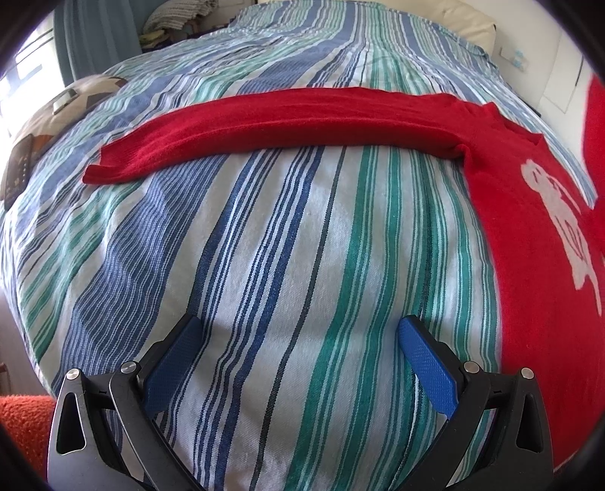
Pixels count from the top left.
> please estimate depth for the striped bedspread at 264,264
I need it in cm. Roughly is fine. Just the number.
10
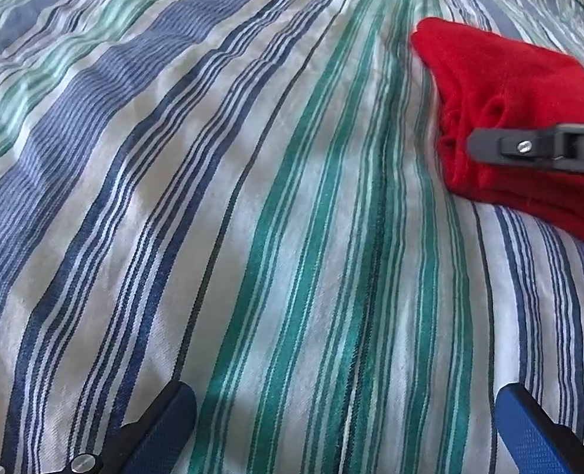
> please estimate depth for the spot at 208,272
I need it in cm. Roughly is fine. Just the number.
13
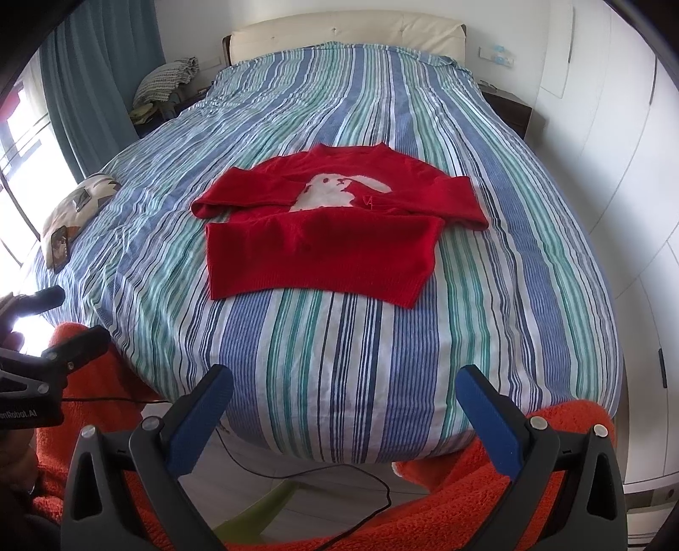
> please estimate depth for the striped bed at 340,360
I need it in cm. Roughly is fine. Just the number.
27
